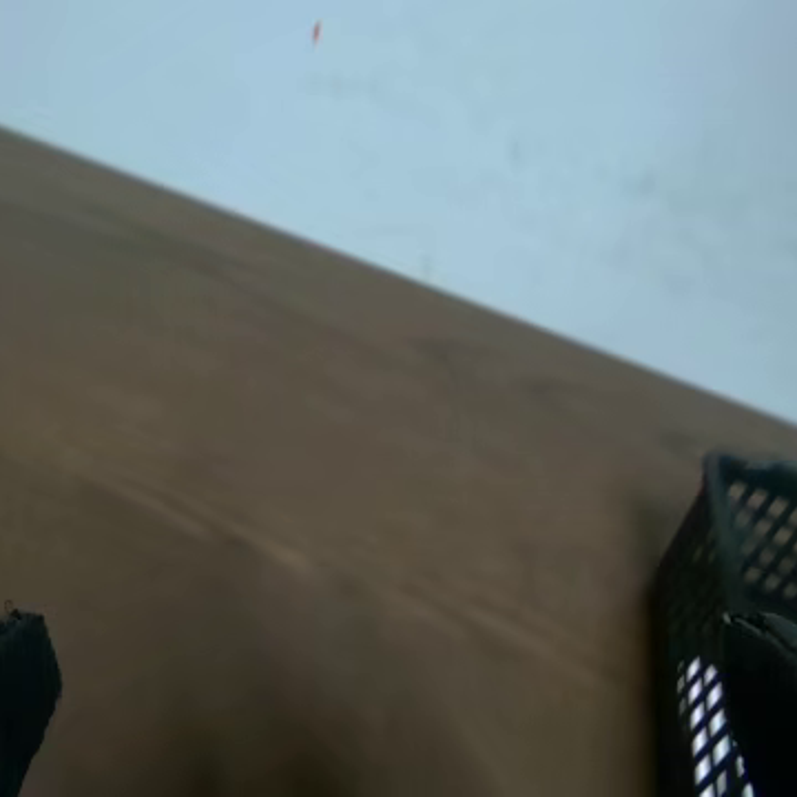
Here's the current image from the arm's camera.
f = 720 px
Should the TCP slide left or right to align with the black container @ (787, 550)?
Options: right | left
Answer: right
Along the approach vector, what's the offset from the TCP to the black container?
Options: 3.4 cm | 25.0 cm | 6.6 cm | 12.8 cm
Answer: 25.0 cm
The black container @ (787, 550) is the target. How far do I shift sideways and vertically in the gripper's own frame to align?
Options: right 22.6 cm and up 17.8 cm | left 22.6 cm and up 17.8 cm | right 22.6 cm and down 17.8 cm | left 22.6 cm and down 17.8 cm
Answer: right 22.6 cm and down 17.8 cm
